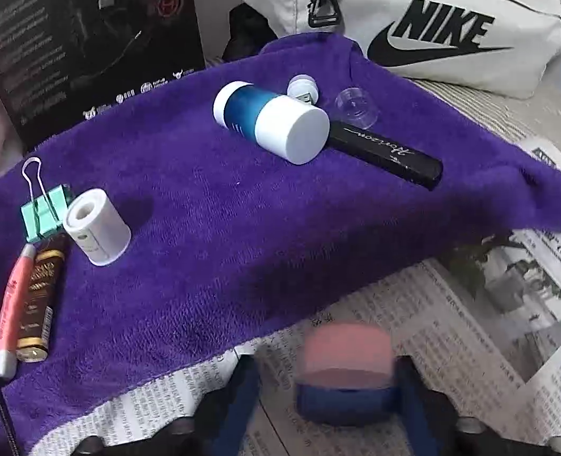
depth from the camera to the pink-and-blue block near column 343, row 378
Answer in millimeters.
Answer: 96 millimeters.
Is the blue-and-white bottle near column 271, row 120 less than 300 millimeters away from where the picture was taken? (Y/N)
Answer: Y.
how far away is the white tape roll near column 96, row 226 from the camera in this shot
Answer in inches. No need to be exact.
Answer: 6 inches.
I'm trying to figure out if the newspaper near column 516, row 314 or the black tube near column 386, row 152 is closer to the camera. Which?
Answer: The newspaper.
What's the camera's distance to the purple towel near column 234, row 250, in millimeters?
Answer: 156 millimeters.
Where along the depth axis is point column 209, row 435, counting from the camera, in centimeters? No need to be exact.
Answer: 7 centimeters.
